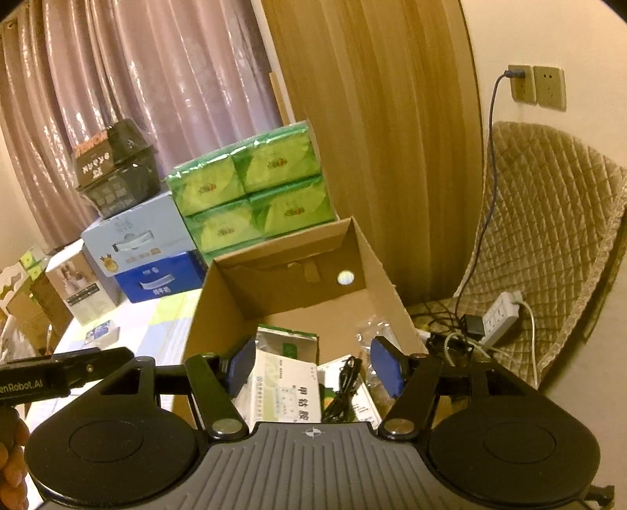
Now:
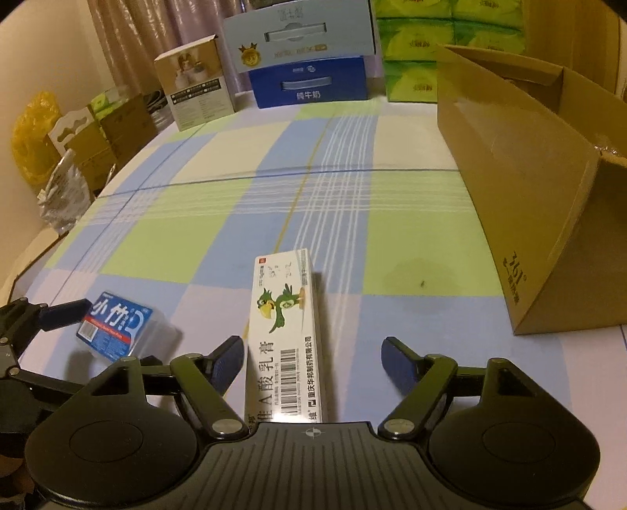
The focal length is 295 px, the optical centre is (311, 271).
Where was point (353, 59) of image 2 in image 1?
[183, 255]
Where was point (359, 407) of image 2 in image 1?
out of view
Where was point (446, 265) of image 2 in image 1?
hidden
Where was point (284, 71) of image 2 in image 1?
[137, 274]
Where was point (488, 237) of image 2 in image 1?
hidden
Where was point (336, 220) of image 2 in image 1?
hidden
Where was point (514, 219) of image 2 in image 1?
hidden
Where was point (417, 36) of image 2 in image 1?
[221, 225]
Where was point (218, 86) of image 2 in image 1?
[97, 289]
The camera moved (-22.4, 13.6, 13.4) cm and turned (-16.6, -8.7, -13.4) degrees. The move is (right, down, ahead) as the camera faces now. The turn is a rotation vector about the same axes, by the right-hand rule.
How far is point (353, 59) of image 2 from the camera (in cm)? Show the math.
Same point in image 1: (183, 255)
Lens distortion: too large to triangulate
Depth ≈ 42.4 cm
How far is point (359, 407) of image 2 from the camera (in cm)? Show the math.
Same point in image 1: out of view, so can't triangulate
Depth ≈ 15.3 cm
